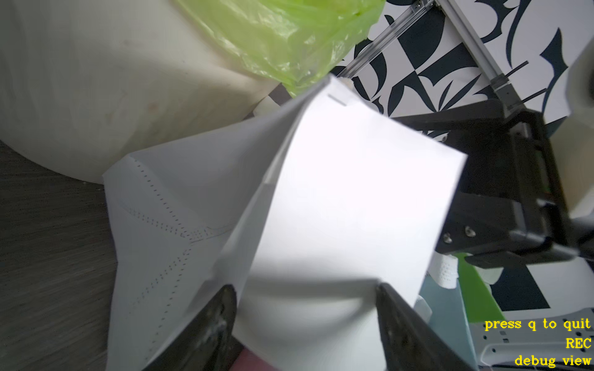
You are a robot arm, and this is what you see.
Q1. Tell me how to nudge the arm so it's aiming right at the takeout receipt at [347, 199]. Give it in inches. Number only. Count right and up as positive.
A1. 0.7, 1.8

